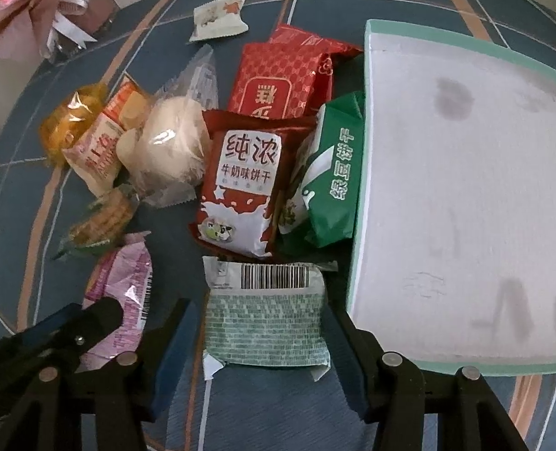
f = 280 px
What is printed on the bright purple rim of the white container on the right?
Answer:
The rim of the white container is light green rather than purple, and no print is visible on it.
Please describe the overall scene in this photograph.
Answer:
A number of small wrapped packets in various colours are gathered on a dark cloth with stripes. To their right is a pale, shallow tray or bin with a light green rim. Dark gripper parts are visible along the bottom and left edges of the view.
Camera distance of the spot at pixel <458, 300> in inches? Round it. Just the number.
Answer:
5
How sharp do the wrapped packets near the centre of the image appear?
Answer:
Reasonably sharp
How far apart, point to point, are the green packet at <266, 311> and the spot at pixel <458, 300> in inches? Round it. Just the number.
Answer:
4
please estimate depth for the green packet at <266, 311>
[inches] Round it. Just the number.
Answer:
5
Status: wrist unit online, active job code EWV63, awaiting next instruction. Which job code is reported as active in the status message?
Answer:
The active job code is EWV63.
